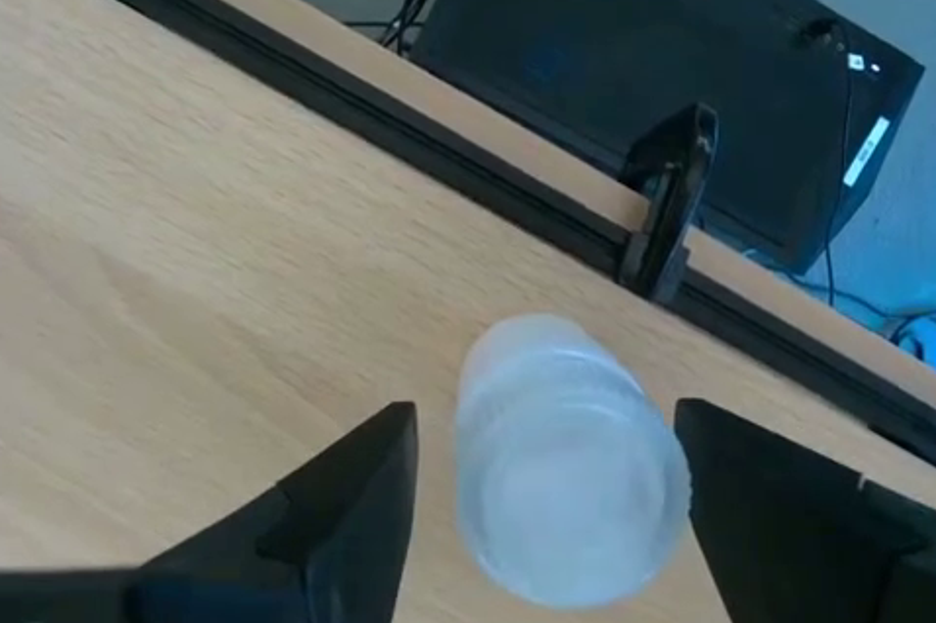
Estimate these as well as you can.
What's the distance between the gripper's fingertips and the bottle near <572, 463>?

The bottle near <572, 463> is 2.0 cm away.

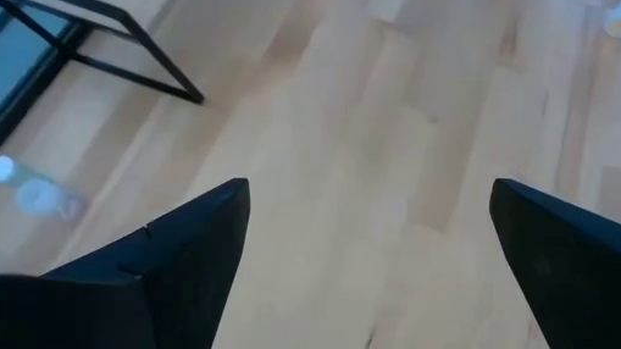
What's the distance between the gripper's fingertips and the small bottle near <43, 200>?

The small bottle near <43, 200> is 40.3 cm away.

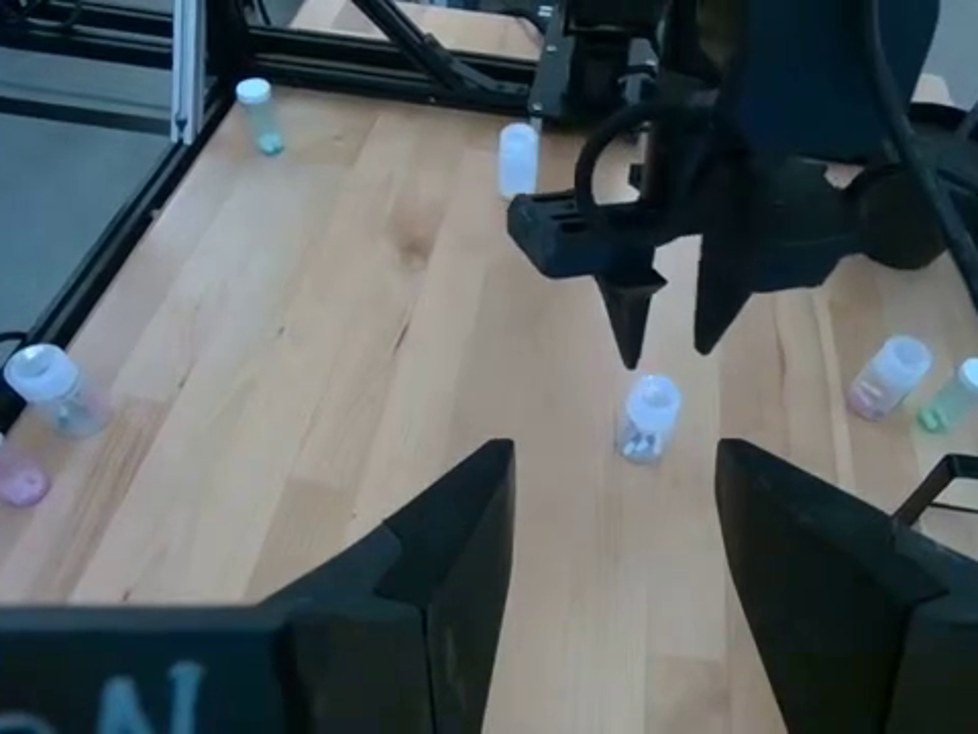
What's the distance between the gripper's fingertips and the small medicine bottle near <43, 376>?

The small medicine bottle near <43, 376> is 41.7 cm away.

